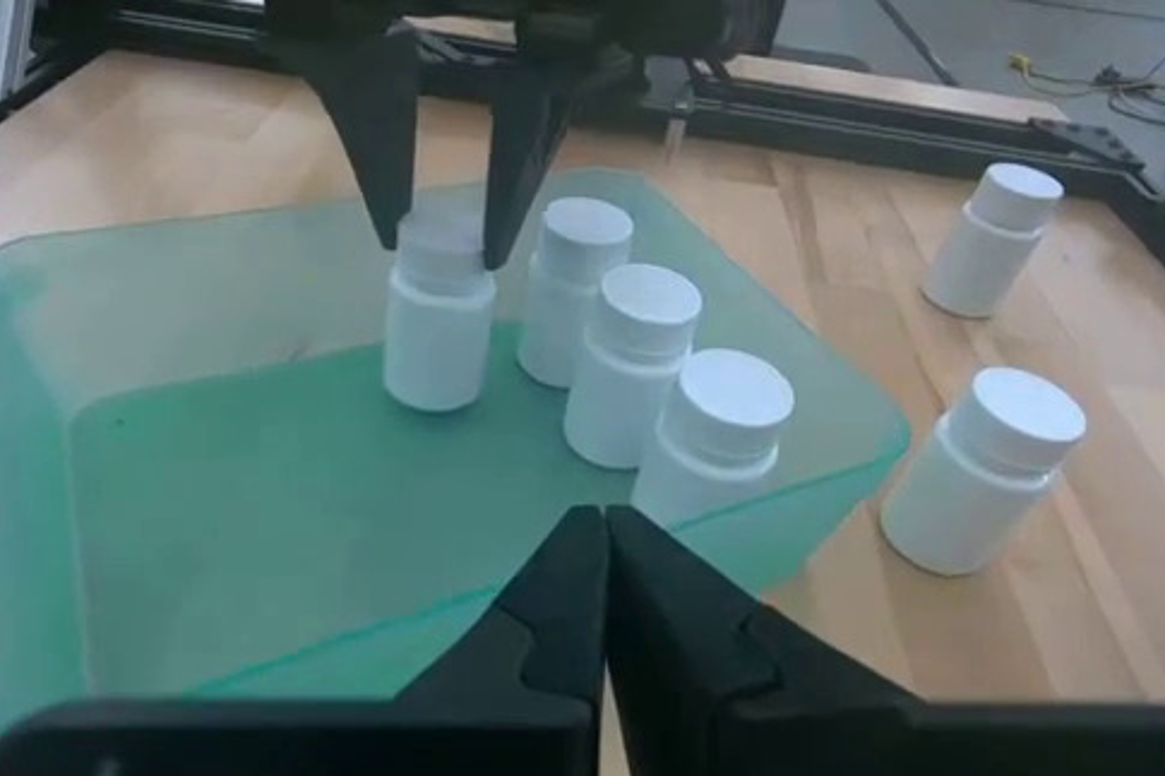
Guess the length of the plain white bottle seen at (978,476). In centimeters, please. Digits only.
7.7
